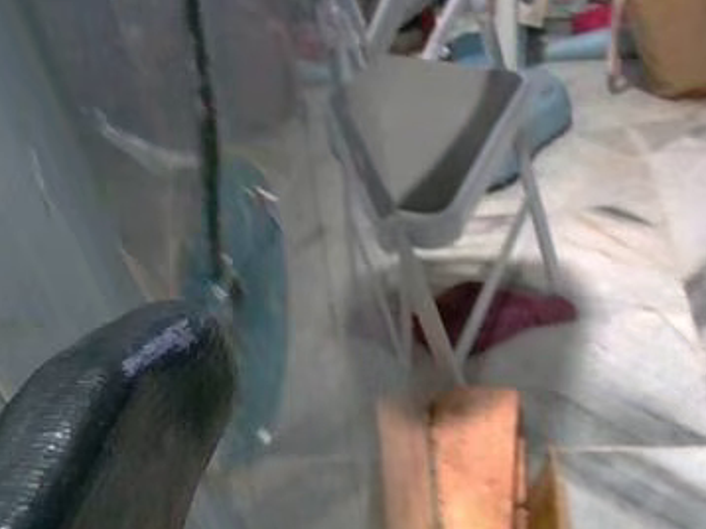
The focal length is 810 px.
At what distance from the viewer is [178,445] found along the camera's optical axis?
0.277ft

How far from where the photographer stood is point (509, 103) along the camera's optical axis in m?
1.00

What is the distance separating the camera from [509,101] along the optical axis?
100.5cm

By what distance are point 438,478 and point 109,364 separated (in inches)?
29.58

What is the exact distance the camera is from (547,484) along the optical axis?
3.069ft

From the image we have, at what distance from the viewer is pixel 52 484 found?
6.4 centimetres

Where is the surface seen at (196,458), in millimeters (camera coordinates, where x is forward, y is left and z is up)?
(91, 17, -22)

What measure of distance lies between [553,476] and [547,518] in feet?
0.19

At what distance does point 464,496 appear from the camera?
0.77 metres

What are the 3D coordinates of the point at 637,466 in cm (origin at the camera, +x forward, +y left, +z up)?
(98.8, -36.5, -25.9)

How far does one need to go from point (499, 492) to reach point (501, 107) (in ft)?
1.56

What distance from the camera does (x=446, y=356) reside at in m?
0.89

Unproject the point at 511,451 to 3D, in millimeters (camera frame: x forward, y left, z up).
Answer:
(811, -165, -193)

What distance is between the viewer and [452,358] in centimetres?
89.9

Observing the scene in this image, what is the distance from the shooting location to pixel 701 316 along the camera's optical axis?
1.20 metres
